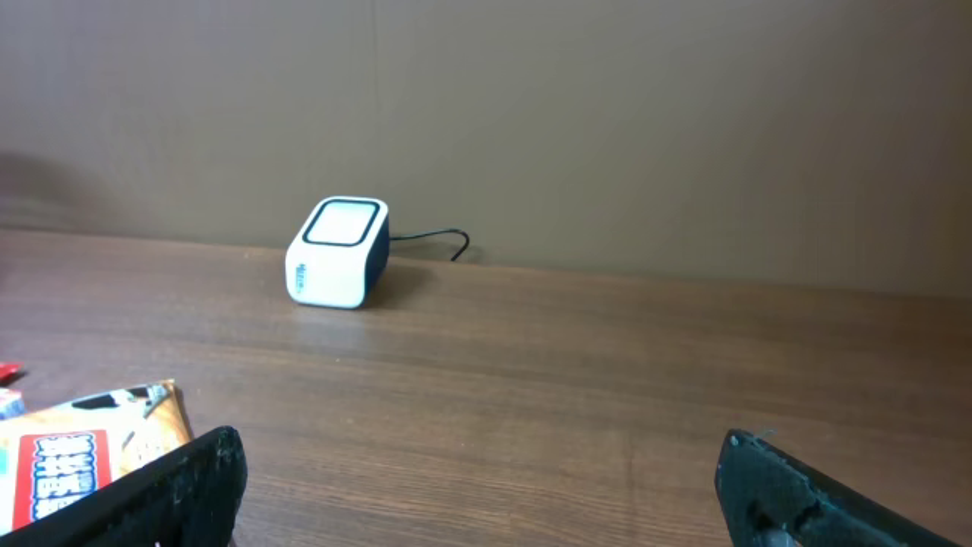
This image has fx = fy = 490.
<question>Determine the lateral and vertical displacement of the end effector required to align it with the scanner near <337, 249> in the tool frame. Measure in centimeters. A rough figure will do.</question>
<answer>Move 15 cm to the left and 12 cm down.</answer>
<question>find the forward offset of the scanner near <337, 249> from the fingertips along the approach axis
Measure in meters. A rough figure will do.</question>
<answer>That'd be 0.41 m.</answer>
